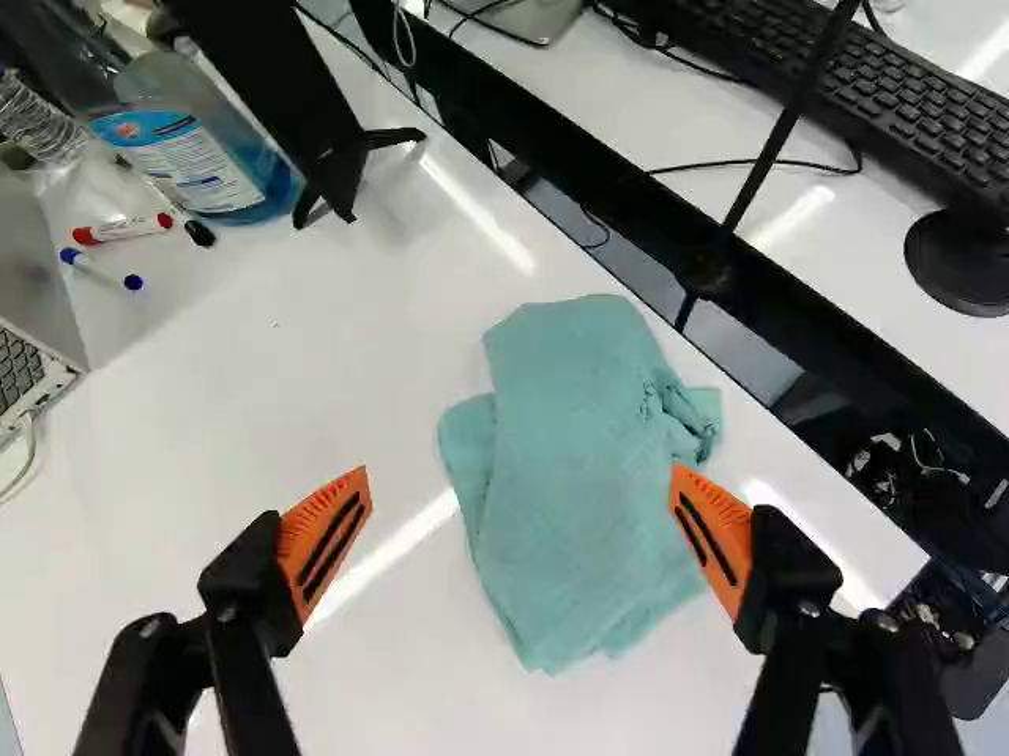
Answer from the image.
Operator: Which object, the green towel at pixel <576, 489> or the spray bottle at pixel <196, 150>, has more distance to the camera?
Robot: the spray bottle
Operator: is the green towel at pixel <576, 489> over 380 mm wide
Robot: no
